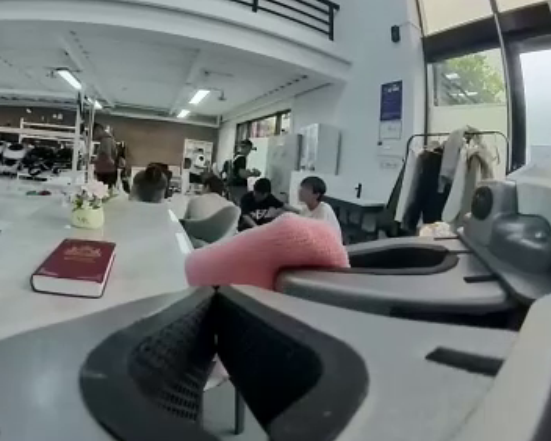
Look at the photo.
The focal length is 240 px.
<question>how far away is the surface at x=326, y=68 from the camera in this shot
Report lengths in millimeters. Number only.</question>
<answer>2872</answer>
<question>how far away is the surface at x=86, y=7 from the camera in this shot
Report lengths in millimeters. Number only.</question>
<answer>1260</answer>
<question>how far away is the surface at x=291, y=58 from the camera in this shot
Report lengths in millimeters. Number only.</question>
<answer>2585</answer>
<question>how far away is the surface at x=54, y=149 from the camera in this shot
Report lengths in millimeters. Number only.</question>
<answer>1801</answer>
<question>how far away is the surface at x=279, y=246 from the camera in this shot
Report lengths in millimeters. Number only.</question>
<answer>130</answer>
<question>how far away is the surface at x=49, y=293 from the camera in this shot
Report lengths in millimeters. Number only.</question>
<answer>361</answer>
